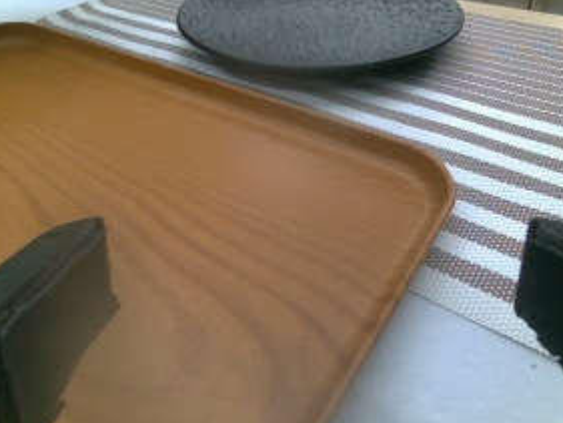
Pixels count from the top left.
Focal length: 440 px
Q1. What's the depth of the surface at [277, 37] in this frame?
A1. 31.5 cm

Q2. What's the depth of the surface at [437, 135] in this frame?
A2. 23.7 cm

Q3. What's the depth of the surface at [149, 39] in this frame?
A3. 34.4 cm

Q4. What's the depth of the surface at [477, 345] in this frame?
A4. 14.9 cm

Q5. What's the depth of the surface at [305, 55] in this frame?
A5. 28.9 cm

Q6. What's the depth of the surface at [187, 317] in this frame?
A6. 15.5 cm

